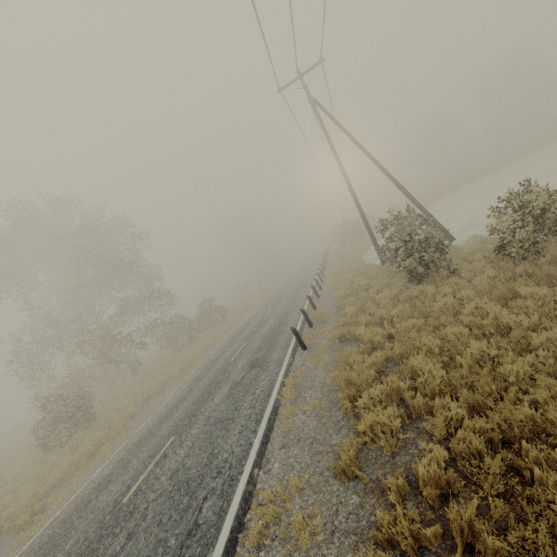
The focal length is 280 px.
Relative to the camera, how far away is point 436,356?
246 inches

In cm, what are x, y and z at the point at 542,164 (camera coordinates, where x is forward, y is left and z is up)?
(2411, -2287, 983)

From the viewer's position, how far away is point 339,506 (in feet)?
13.6

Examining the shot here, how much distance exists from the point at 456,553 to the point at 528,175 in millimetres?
29621

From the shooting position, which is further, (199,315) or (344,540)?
(199,315)

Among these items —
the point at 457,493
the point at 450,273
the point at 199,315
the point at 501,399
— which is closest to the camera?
the point at 457,493

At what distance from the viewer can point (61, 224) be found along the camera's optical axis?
80.4ft

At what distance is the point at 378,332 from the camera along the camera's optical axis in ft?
28.1

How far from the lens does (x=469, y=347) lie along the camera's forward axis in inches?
232

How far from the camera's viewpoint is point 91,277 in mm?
22719

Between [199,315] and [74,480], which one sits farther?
[199,315]

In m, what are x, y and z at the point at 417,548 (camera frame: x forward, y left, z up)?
(3.21, -1.60, -3.11)

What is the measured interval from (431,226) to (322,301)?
7.08 m

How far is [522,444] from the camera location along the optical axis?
3535 mm

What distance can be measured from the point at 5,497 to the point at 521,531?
17591 mm

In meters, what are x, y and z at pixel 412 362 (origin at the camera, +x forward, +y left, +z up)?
(5.84, -2.80, -1.76)

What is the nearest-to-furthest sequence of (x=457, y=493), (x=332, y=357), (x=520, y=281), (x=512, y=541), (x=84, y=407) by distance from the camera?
(x=512, y=541)
(x=457, y=493)
(x=520, y=281)
(x=332, y=357)
(x=84, y=407)

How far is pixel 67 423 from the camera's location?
17016 millimetres

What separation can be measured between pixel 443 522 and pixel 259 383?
6.79 m

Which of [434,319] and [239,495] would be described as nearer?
[239,495]
